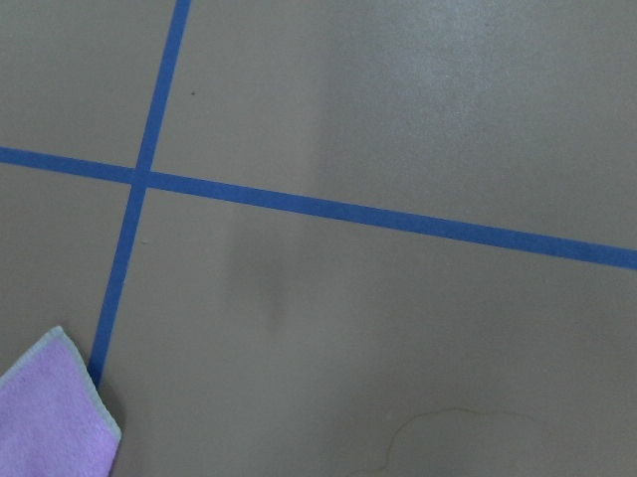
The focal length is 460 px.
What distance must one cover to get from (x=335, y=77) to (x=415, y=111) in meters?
0.051

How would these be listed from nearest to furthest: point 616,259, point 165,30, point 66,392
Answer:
point 616,259
point 66,392
point 165,30

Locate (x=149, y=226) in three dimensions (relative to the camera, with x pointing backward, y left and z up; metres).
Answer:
(-0.277, 0.102, 0.007)

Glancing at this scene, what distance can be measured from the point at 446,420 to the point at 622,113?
0.623 feet

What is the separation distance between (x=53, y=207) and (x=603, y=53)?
1.099 feet

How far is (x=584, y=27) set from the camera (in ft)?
0.837

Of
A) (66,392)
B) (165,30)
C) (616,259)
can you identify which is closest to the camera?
(616,259)

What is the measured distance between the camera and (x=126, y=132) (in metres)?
0.286

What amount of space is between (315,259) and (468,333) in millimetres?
92

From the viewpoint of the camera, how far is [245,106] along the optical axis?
0.277 meters

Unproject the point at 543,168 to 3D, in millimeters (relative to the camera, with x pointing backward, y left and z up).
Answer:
(-250, -122, 37)

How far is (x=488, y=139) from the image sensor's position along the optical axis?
25.5cm

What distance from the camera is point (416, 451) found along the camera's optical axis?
242 mm

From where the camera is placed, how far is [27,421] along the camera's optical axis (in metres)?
0.266

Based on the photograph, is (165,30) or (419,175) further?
(165,30)

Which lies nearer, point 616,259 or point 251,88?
point 616,259

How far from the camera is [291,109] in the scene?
0.273 meters

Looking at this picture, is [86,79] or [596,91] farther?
[86,79]

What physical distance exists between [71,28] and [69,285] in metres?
0.169

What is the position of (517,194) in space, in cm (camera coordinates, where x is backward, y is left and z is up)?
(-25.0, -10.7, 2.3)

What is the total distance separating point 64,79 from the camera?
297mm

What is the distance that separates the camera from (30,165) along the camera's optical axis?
0.293 meters

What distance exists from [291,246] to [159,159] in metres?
0.099
